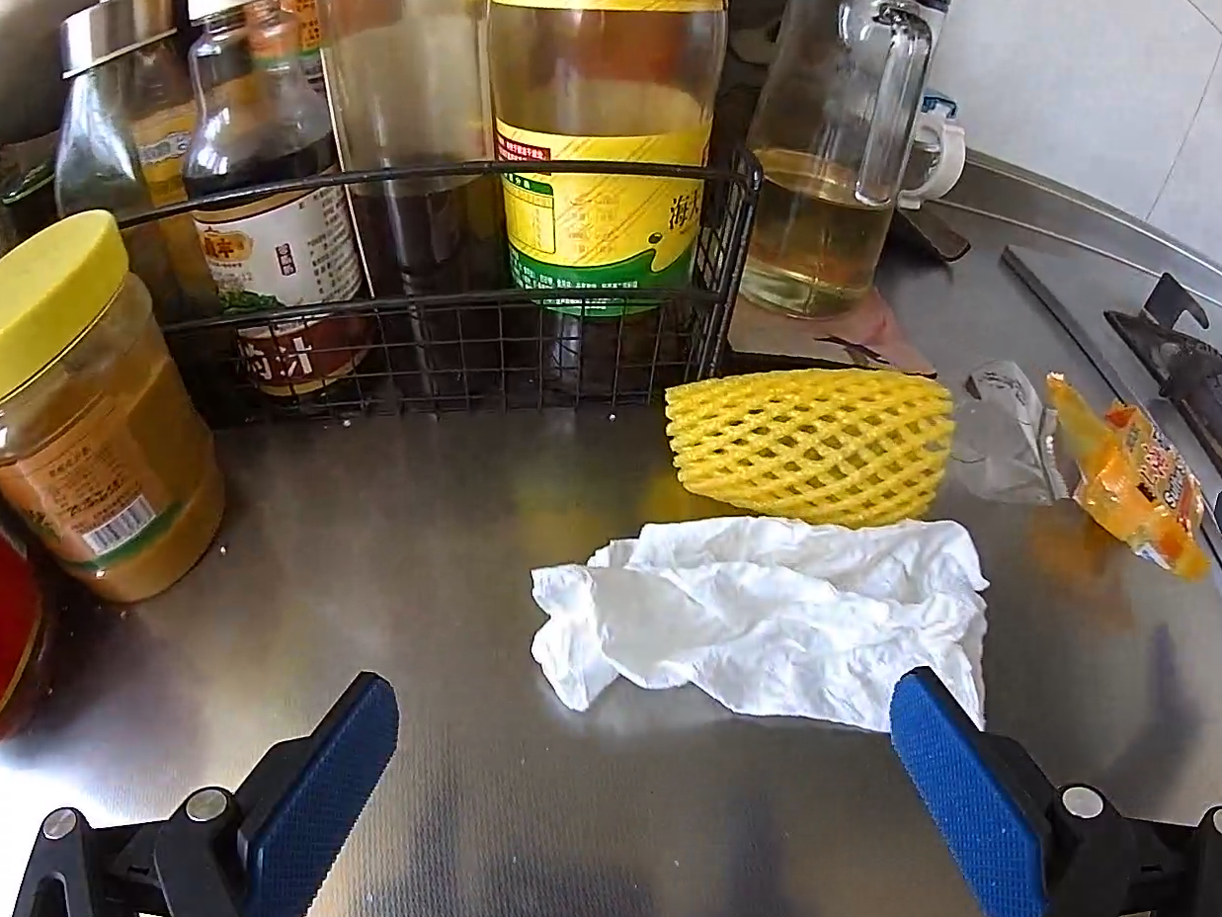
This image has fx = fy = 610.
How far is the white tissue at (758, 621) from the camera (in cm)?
16.8
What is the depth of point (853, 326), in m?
0.275
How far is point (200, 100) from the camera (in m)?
0.108
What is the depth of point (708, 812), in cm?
14.1
